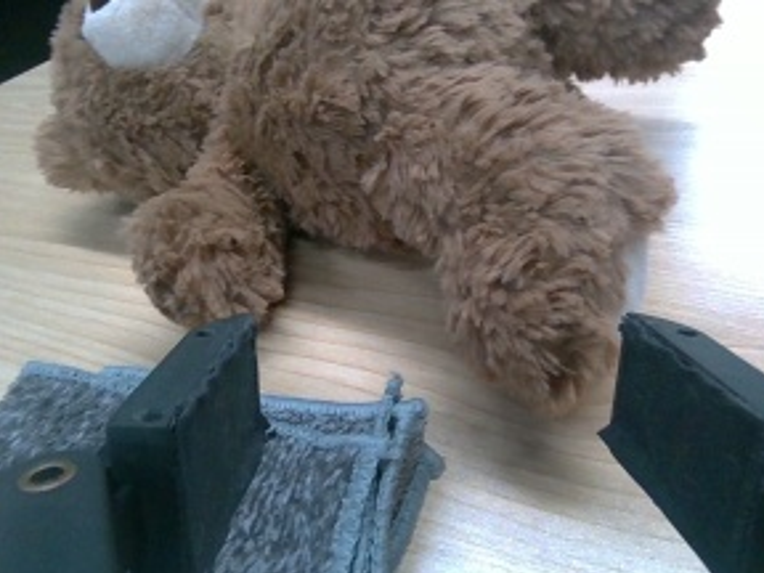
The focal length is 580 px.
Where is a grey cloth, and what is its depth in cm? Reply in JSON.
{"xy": [322, 529], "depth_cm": 14.1}
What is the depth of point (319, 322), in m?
0.222
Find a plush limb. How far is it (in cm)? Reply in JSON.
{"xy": [205, 229], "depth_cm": 20.5}
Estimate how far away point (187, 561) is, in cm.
7.1
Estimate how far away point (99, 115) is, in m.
0.260
